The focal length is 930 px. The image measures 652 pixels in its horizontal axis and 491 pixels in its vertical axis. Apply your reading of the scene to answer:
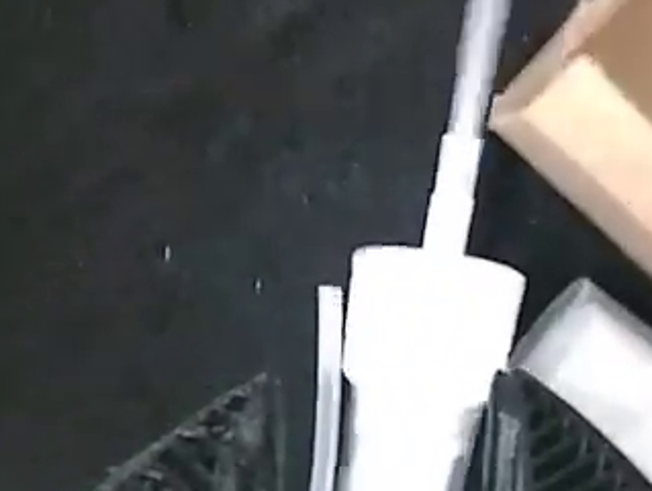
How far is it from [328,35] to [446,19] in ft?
0.056

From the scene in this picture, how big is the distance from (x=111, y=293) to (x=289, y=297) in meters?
0.027

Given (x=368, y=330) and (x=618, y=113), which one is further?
(x=368, y=330)

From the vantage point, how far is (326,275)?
13.9 centimetres

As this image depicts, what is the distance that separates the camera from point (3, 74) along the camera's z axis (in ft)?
0.461

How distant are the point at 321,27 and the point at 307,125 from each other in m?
0.014

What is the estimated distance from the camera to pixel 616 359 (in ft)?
0.398

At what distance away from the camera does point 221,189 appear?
13.9 cm

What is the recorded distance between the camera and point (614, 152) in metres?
0.083

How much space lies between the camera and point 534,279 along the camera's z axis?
136 millimetres

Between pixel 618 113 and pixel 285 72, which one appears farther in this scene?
pixel 285 72

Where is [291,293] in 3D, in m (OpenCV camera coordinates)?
(-0.005, 0.007, 0.140)

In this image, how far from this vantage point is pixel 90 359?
0.144 m

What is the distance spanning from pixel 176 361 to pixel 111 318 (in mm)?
12

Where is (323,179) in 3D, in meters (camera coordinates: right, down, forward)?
(0.000, -0.010, 0.138)

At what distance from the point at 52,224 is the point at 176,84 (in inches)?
1.12

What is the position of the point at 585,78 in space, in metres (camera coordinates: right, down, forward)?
(0.023, -0.015, 0.082)

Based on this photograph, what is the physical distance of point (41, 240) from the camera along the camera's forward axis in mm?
143

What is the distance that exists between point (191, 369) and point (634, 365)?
0.065 metres

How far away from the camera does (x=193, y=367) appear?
143 mm
